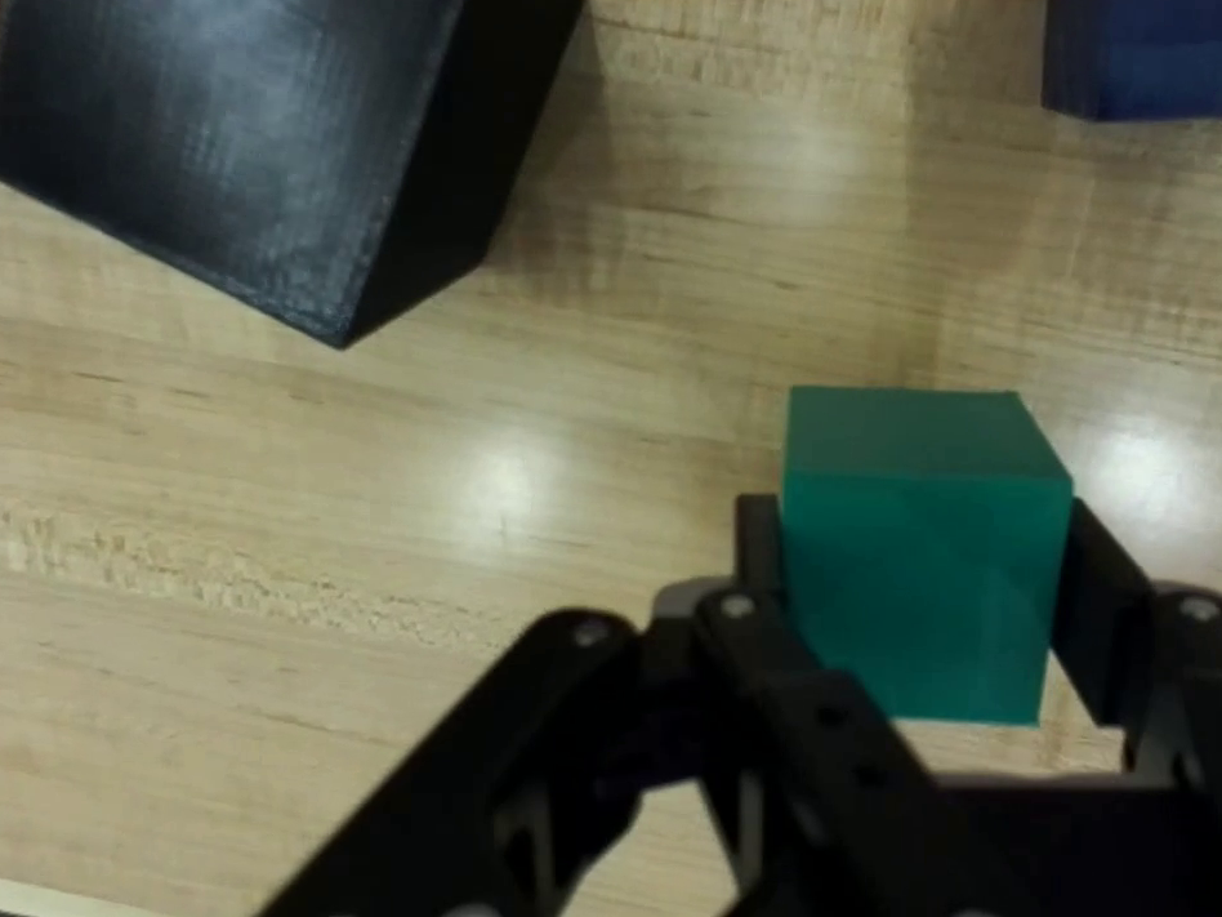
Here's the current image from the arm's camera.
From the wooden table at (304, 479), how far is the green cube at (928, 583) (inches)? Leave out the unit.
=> 7.0
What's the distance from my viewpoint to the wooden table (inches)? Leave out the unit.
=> 9.9
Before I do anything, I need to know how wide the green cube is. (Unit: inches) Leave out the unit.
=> 1.7
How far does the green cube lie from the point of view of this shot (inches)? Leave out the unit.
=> 5.9
